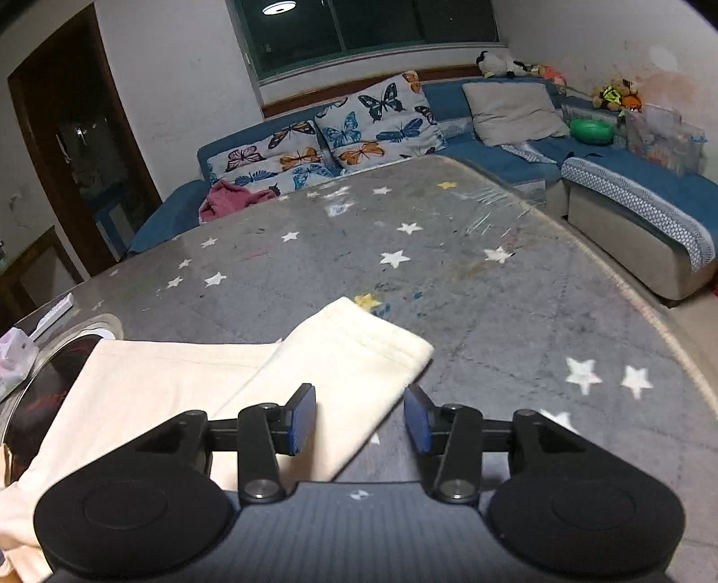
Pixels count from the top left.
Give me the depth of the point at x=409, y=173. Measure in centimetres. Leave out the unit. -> 44.9
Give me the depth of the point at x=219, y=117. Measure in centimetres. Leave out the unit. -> 156.6
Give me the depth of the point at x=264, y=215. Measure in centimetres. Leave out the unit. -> 45.5
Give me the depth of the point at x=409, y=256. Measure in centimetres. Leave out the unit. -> 28.5
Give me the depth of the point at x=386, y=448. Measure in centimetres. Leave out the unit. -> 15.8
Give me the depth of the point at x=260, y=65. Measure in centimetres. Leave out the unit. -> 191.6
